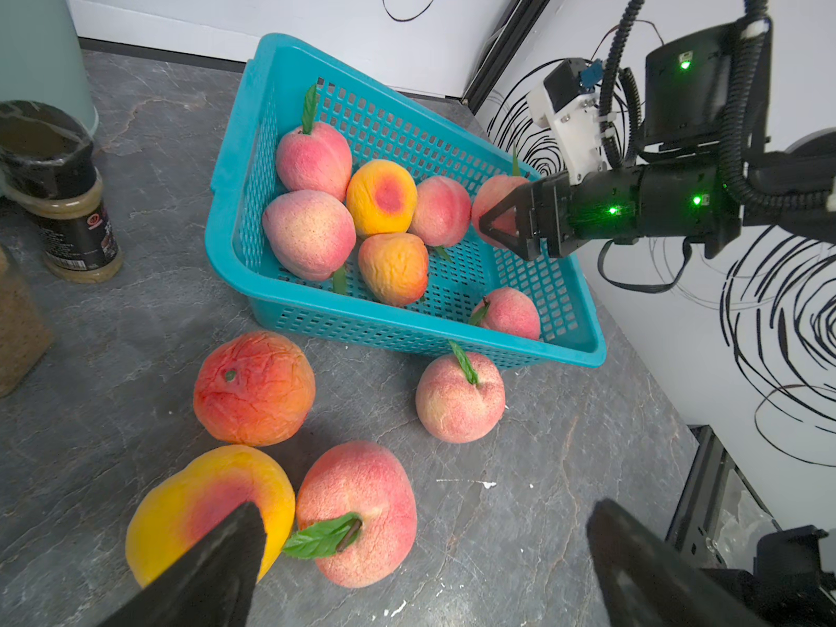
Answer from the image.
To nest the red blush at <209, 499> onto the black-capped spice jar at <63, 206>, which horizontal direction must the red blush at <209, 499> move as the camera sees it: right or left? left
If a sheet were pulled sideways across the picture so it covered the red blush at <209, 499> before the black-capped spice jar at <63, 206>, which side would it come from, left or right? right
